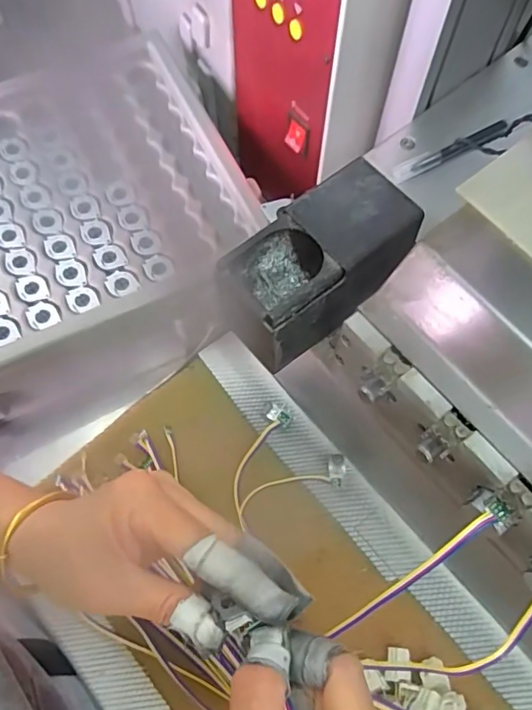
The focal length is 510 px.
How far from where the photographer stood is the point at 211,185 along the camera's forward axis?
51.5 cm

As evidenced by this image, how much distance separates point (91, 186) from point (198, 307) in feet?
0.505

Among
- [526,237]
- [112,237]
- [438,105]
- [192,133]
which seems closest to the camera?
[526,237]

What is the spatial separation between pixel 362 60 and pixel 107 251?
250 millimetres

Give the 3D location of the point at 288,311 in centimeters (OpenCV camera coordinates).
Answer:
(1.2, -1.9, 27.8)

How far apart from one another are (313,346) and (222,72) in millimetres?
347

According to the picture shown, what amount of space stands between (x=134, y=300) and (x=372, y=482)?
25.0 centimetres

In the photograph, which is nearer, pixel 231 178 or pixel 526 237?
pixel 526 237

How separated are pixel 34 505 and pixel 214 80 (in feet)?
1.600

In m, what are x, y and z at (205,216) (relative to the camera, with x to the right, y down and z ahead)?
(-0.056, -0.120, 0.500)

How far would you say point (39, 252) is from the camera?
0.477 meters

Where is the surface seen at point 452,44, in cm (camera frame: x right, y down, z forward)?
(12.8, -20.5, 39.6)

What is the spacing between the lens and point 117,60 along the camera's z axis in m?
0.594

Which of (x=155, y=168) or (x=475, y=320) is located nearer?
(x=475, y=320)

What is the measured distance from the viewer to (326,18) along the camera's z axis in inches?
14.98

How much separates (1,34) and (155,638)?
0.735 meters

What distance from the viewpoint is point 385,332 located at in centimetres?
27.5

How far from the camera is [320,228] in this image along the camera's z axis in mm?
299

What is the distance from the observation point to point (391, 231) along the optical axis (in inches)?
11.57

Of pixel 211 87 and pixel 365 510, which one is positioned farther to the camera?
pixel 211 87

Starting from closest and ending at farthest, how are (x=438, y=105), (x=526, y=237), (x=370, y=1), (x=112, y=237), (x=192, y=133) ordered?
(x=526, y=237) → (x=370, y=1) → (x=438, y=105) → (x=112, y=237) → (x=192, y=133)

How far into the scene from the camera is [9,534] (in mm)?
227

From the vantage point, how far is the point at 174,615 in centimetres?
19.9
